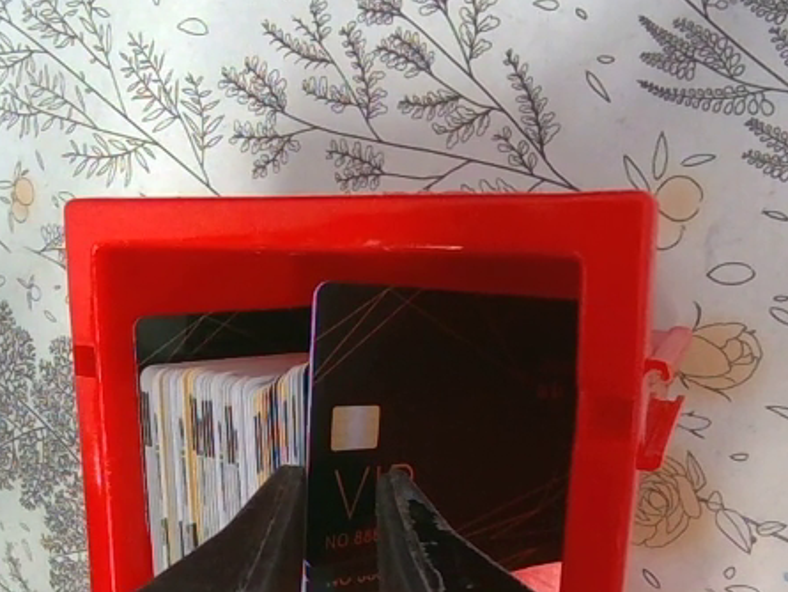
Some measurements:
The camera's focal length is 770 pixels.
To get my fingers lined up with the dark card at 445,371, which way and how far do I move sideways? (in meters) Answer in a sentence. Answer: The side offset from the fingertips to the dark card at 445,371 works out to 0.020 m right.
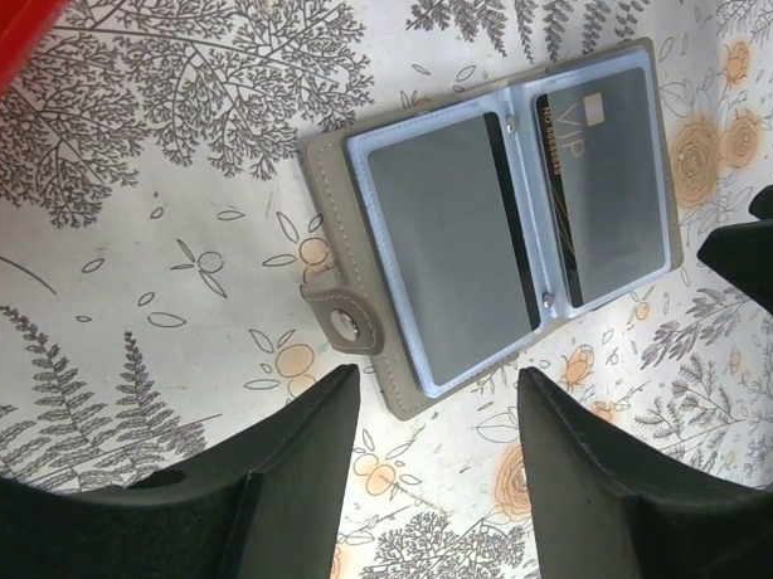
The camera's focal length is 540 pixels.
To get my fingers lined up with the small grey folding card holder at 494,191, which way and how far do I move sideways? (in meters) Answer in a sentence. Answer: The side offset from the fingertips to the small grey folding card holder at 494,191 works out to 0.019 m right.
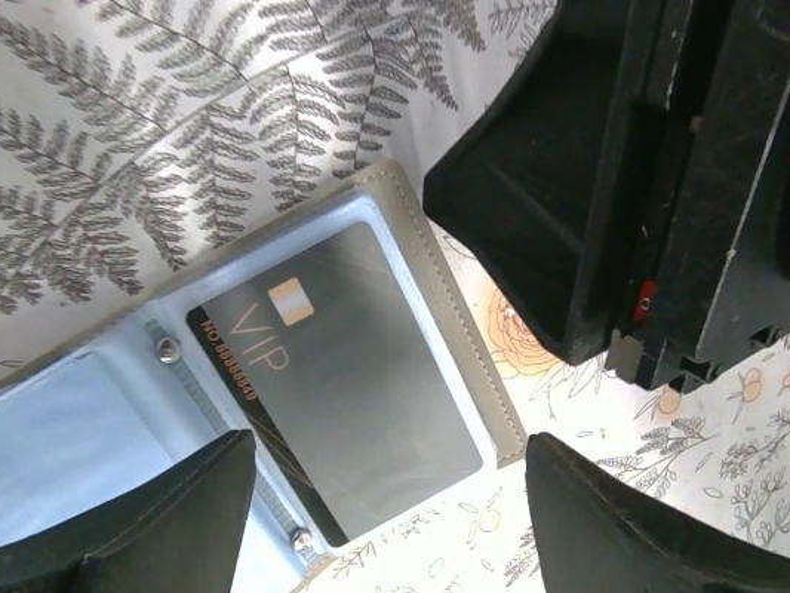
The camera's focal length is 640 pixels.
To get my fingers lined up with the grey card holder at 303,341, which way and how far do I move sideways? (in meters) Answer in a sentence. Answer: The side offset from the fingertips to the grey card holder at 303,341 works out to 0.025 m left.
